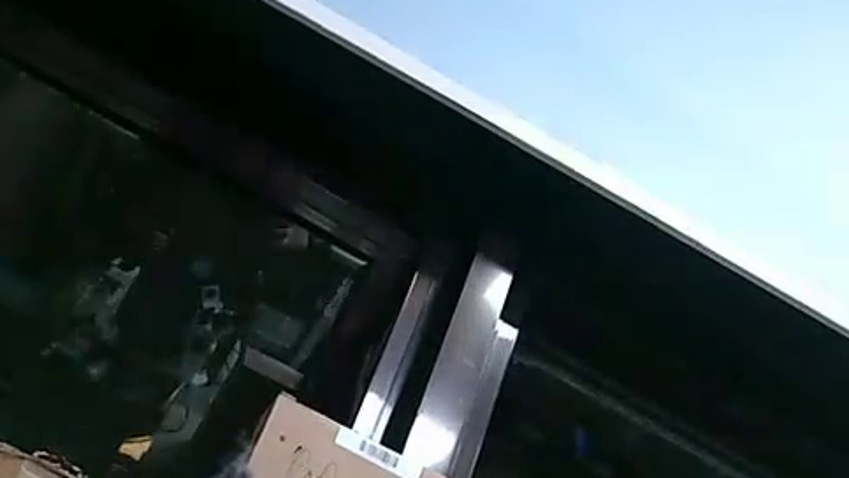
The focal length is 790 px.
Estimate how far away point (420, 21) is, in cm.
73.1
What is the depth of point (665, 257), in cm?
72.6
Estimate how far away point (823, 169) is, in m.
0.803
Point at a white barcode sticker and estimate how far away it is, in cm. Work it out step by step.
Pixel: (377, 454)
Edges: (338, 433), (419, 475)
Size in the image = sqrt((419 - 338)^2 + (475 - 433)^2) = 91 px
Real size: about 7.2 cm
Depth = focal length * real size / size in the image = 790 * 7.2 / 91 = 62.5 cm
